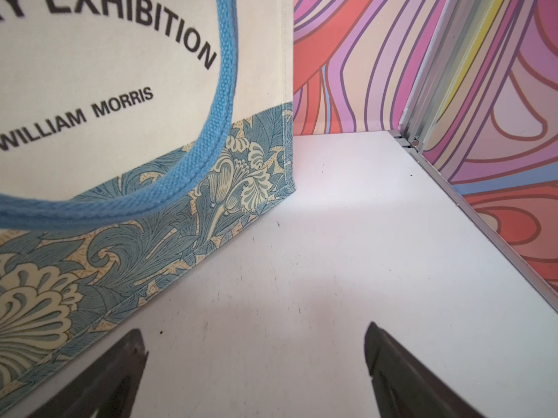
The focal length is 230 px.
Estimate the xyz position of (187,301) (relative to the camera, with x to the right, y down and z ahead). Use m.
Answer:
(-0.078, 0.074, 0.193)

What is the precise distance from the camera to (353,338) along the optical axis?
0.181 metres

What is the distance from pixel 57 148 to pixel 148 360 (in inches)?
5.58

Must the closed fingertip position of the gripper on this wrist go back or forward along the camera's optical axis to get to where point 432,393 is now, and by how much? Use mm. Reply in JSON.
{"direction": "back", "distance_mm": 25}

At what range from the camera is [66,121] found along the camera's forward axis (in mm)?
106

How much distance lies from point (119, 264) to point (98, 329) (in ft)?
0.168

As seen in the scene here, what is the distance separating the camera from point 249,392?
0.502 ft

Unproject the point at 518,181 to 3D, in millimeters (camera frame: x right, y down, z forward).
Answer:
(269, -29, 291)

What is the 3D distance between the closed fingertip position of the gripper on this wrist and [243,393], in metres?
0.087

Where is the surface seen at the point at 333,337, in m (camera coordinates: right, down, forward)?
(0.040, 0.090, 0.180)

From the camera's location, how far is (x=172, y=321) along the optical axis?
0.593ft

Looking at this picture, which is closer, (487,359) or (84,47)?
(84,47)

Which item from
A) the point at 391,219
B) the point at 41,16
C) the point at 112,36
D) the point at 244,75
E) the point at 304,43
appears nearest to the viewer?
the point at 41,16

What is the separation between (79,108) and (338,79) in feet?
1.214

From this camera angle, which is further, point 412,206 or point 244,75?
point 412,206

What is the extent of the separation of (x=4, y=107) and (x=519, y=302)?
350 mm

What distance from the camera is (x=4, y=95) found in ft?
0.282

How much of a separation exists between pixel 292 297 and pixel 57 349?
171 millimetres

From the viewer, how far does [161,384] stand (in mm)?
152

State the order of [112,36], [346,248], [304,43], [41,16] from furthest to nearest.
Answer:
[304,43] > [346,248] > [112,36] > [41,16]

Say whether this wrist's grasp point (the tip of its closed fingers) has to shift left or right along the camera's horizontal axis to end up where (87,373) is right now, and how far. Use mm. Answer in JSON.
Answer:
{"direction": "left", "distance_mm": 58}

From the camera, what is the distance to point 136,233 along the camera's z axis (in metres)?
0.158

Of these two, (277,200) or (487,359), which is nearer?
(487,359)

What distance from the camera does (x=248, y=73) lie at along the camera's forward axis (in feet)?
0.585

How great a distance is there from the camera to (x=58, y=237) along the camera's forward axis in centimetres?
12.3

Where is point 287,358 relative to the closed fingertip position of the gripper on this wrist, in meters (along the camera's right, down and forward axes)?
(0.013, 0.049, 0.073)

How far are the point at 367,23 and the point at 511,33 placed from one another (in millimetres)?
160
